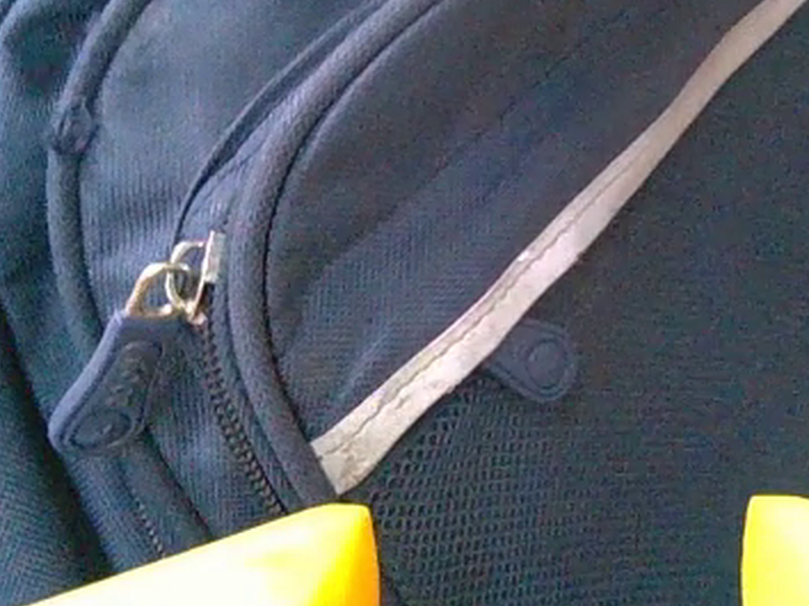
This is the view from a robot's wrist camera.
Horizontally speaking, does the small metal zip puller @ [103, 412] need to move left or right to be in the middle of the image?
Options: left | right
right

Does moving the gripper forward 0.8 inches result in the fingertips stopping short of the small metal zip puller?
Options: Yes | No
Yes

